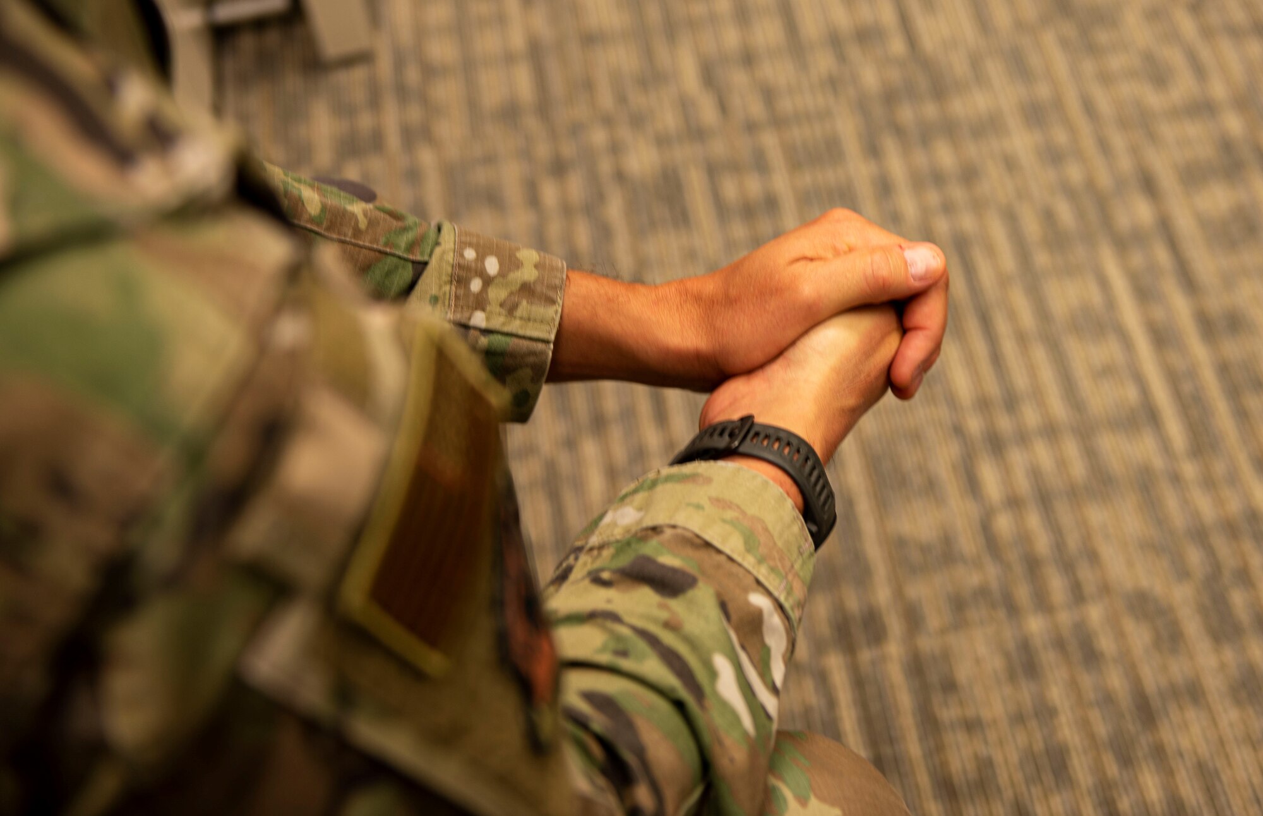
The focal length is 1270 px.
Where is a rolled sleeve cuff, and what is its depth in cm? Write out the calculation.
Location: (721, 523)
Opposite edges: (625, 490), (814, 556)
Size in the image = √((814 − 625)² + (556 − 490)²) = 200 px
True size ≈ 8.7 cm
Distance from the camera = focal length × true size ÷ size in the image = 1270 × 8.7 ÷ 200 = 55.2 cm
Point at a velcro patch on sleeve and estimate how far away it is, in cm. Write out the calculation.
Location: (430, 514)
Opposite edges: (403, 658), (458, 350)
Size in the image = √((458 − 403)² + (658 − 350)²) = 313 px
True size ≈ 8.9 cm
Distance from the camera = focal length × true size ÷ size in the image = 1270 × 8.9 ÷ 313 = 36.1 cm
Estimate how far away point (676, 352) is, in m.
0.68
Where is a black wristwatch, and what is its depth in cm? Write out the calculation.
Location: (778, 456)
Opposite edges: (710, 426), (836, 507)
Size in the image = √((836 − 710)² + (507 − 426)²) = 150 px
True size ≈ 7.1 cm
Distance from the camera = focal length × true size ÷ size in the image = 1270 × 7.1 ÷ 150 = 60.1 cm
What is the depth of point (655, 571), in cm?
51.5
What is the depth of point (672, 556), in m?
0.52
